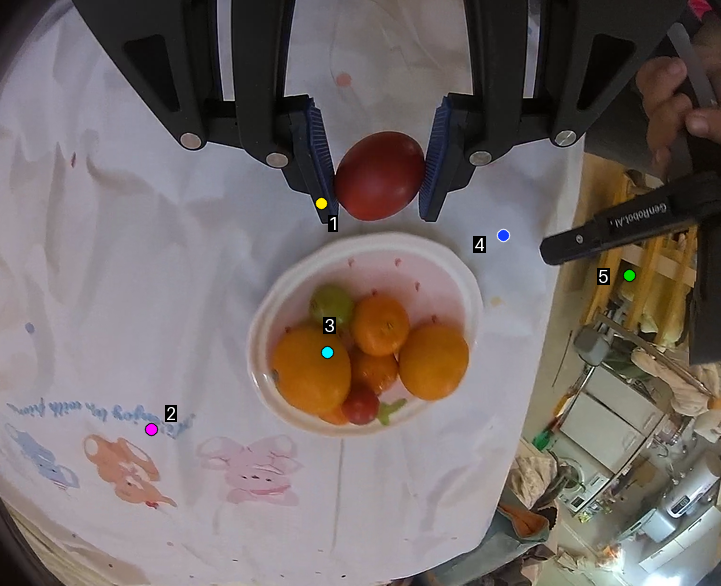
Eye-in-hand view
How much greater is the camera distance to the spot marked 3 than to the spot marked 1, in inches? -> The spot marked 3 is 3.5 inches farther back.
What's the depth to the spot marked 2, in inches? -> 7.7 inches or so.
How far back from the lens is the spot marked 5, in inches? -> Roughly 45.4 inches.
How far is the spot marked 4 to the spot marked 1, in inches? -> roughly 7.3 inches
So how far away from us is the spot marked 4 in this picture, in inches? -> 8.9 inches from the camera.
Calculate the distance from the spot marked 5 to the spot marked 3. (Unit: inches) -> About 72.8 inches, straight-line.
